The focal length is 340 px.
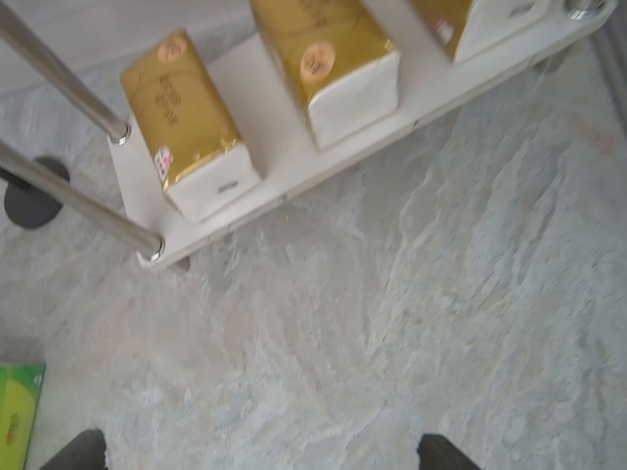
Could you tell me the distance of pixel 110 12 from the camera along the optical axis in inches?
19.34

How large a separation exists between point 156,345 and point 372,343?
25.4 centimetres

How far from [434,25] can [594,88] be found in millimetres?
189

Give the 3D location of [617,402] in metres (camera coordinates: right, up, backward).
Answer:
(0.249, -0.131, -0.317)

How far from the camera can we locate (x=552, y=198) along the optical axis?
380 millimetres

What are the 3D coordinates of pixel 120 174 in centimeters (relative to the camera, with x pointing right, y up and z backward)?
(-24.5, 7.1, -39.4)

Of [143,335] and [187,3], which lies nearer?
[143,335]

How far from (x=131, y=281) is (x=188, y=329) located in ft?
0.363

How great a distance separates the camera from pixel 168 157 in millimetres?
290

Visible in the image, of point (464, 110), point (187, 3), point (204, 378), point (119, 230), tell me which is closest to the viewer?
point (119, 230)

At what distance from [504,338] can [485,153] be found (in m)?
0.183

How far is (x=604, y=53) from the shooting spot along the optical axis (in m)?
0.426

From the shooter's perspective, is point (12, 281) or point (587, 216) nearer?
point (587, 216)

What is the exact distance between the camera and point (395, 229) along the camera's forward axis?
15.35 inches

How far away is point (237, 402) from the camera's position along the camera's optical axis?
348 millimetres

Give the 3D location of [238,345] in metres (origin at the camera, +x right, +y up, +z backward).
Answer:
(-0.088, -0.118, -0.369)

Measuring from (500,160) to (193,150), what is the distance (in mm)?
322

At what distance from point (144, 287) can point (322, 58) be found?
32.6 cm

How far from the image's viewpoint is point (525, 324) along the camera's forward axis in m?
0.345

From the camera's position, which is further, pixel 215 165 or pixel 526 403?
pixel 526 403

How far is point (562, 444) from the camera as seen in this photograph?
31.0 cm

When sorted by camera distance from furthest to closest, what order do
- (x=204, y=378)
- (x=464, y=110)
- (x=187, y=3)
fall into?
(x=187, y=3) > (x=464, y=110) > (x=204, y=378)

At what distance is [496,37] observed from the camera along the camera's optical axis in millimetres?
350
